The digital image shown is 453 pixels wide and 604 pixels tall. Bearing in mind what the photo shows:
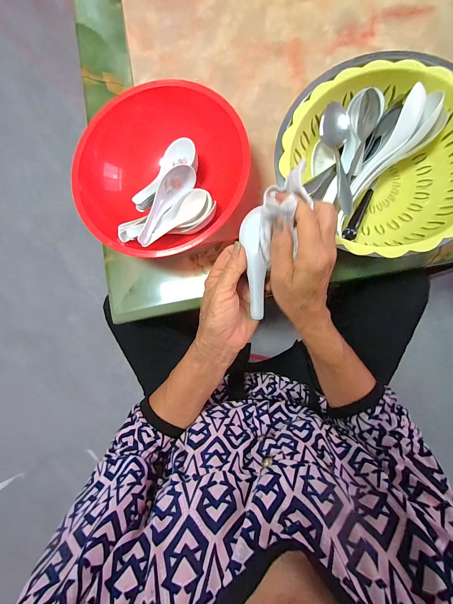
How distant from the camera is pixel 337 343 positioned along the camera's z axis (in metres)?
0.28

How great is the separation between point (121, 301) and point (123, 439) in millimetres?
212

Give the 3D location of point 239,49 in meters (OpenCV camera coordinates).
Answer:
(0.022, -0.427, 0.452)

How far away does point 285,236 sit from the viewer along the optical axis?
0.25 meters

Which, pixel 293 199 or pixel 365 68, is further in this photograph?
pixel 365 68

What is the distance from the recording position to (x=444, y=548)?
19.3 cm

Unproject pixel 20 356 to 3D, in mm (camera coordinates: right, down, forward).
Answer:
(-818, 216, 1061)

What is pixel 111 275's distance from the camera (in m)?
0.44

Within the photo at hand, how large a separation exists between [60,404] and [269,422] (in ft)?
3.47

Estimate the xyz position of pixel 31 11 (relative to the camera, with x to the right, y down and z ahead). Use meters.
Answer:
(-0.933, -1.393, 1.282)

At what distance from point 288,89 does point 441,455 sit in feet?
4.56

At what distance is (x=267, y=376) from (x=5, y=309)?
1.10m

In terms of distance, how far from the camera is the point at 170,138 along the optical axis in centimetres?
39.3

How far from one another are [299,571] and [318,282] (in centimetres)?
21.0

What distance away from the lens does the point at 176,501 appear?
0.23 metres

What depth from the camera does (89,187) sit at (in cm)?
37.7

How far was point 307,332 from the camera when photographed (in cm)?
28.2

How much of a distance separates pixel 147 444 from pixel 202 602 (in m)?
0.17

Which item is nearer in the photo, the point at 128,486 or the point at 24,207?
the point at 128,486

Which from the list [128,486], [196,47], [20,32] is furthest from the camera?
[20,32]

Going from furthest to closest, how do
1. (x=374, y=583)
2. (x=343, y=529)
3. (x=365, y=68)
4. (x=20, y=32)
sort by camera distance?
(x=20, y=32)
(x=365, y=68)
(x=343, y=529)
(x=374, y=583)

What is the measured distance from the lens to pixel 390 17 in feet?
1.35

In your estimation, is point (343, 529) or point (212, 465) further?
point (212, 465)
